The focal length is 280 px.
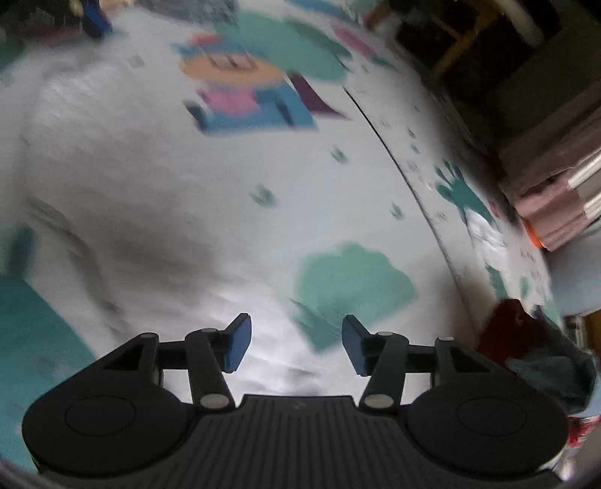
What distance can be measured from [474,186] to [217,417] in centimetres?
67.5

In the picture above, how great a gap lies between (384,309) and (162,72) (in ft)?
1.392

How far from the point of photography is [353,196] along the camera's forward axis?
1.115 feet

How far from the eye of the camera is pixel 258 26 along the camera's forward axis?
44.5cm

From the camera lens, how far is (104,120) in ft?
0.772

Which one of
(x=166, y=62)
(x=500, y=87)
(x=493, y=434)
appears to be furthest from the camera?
(x=500, y=87)

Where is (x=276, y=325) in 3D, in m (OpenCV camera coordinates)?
(-0.019, 0.062, 0.240)

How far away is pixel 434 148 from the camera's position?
0.513 metres

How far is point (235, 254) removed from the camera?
0.249 metres

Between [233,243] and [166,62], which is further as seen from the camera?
[166,62]

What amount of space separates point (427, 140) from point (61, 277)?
25.16 inches

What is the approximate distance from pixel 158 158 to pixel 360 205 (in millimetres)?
242

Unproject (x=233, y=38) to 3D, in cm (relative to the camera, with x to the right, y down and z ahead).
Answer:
(-11.8, -39.9, 39.1)

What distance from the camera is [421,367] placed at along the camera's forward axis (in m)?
0.086

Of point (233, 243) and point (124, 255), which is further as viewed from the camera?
point (233, 243)

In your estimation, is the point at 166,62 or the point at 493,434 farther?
the point at 166,62

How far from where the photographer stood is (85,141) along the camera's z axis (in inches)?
8.56

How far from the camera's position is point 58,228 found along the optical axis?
182 millimetres

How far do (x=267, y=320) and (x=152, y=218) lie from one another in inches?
5.45

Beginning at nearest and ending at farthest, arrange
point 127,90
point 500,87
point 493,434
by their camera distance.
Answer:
1. point 493,434
2. point 127,90
3. point 500,87

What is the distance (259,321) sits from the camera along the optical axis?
236 millimetres

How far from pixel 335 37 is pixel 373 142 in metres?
0.437

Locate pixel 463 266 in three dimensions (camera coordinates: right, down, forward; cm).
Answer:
(27.0, 1.8, 39.7)
